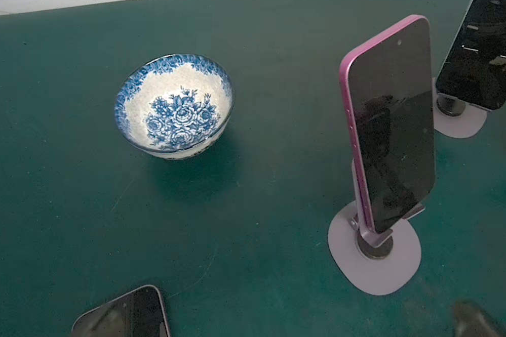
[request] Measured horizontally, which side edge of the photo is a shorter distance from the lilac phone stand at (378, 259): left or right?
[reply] Right.
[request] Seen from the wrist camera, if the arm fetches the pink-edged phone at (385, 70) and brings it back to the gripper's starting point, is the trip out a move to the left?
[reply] No.
